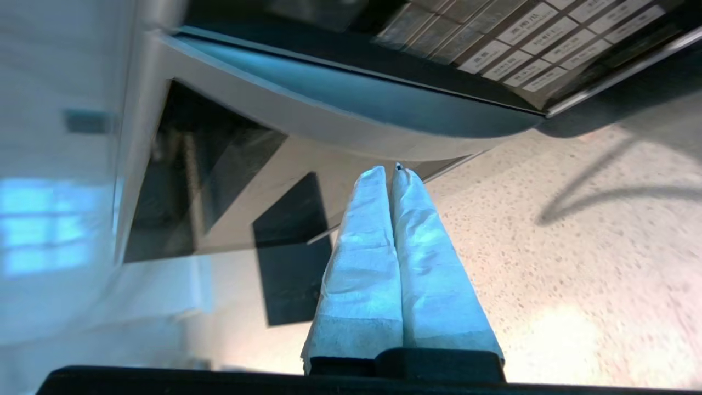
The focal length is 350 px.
The depth of the surface at x=541, y=135 is 29.1 centimetres.
Along the camera's viewing axis, the surface at x=627, y=205 is 25.0 centimetres out.
From where the picture was taken, the surface at x=657, y=346 is about 23.9 centimetres away.
The distance between the camera and the surface at x=635, y=199 comes out to 24.6 centimetres.
In the depth comparison of the surface at x=615, y=328 and the surface at x=530, y=241, the closer one is the surface at x=615, y=328.
The depth of the surface at x=638, y=316 is 24.6 centimetres.
